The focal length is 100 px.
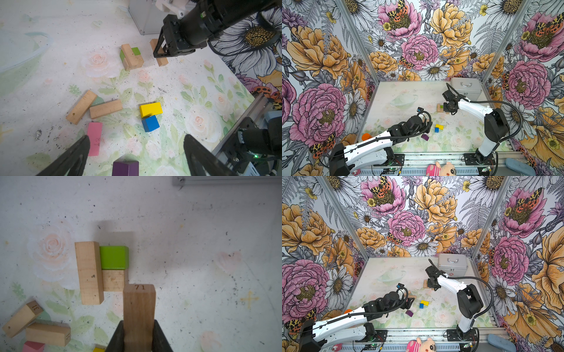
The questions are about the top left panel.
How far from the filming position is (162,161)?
24.1 centimetres

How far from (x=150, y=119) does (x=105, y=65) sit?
200 millimetres

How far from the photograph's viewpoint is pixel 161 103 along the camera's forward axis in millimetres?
307

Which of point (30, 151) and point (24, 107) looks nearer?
point (30, 151)

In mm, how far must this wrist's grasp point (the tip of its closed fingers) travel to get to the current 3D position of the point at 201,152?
52

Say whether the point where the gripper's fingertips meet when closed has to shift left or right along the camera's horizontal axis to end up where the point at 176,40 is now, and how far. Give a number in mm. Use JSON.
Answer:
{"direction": "right", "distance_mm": 70}

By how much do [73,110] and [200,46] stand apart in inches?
12.03

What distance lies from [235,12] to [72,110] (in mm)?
321

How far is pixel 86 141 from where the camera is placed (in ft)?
0.290

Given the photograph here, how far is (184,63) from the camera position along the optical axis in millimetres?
413

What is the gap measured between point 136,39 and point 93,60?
18.6 centimetres

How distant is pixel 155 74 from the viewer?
1.137 feet

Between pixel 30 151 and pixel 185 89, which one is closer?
pixel 30 151

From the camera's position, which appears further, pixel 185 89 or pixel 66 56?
pixel 185 89

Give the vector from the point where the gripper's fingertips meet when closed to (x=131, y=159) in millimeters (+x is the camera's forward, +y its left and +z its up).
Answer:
(132, 13, -109)

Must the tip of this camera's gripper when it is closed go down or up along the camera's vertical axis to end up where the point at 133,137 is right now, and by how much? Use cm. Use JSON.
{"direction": "down", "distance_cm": 7.1}

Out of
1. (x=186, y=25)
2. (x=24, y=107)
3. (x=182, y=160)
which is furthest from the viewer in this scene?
(x=182, y=160)

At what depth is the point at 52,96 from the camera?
0.235 m

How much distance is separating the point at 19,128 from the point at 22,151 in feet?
0.139

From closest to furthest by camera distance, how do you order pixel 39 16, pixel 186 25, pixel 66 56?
pixel 186 25 → pixel 66 56 → pixel 39 16

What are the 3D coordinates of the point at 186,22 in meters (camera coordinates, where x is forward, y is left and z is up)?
(0.176, -0.087, 0.103)

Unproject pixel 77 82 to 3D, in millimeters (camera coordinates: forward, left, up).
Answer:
(264, 158, 4)

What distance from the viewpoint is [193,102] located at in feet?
1.124

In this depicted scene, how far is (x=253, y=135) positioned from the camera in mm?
291

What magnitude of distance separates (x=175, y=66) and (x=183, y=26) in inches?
8.68

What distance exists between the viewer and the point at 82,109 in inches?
8.98

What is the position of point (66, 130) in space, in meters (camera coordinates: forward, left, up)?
(0.216, 0.155, -0.093)
